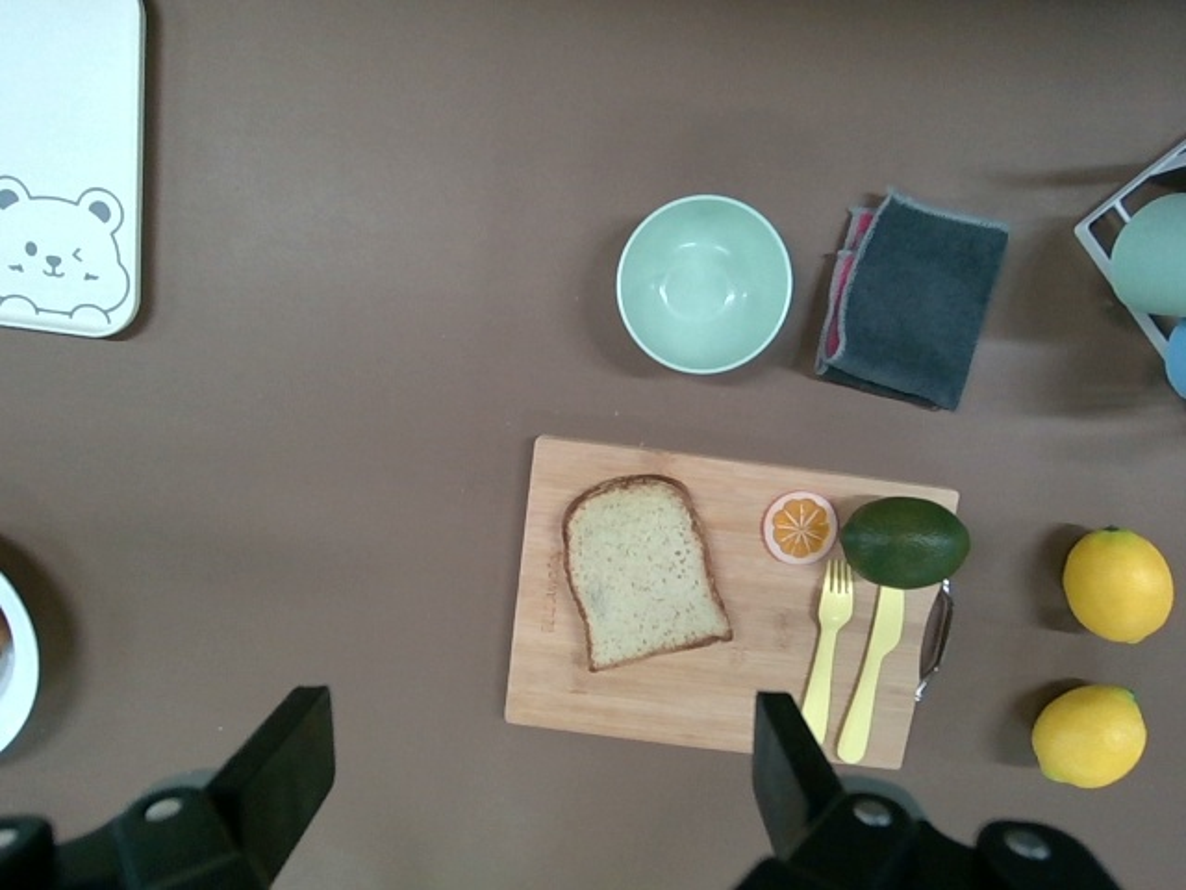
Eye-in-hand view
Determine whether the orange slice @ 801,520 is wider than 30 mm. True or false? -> True.
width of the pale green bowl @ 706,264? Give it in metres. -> 0.12 m.
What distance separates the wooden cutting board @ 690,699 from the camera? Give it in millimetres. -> 586 mm.
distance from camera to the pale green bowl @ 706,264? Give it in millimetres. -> 533 mm.
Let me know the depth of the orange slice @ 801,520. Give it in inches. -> 22 in.
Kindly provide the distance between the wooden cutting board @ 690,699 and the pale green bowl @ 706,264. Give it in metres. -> 0.35 m.
